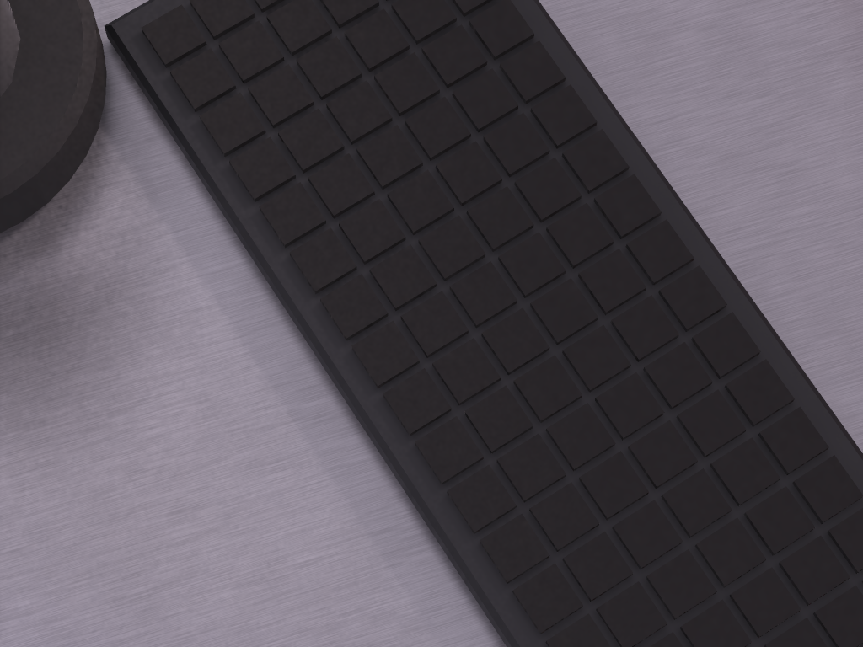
- If you stretched a string from the keyboard located at (519, 317) straight to the surface at (32, 420), how long would it be?
- 163 mm
- Estimate depth: the keyboard located at (519, 317).
- 765 mm
- What is the direct line distance between the surface at (203, 410) and the surface at (318, 35)?
- 133 mm
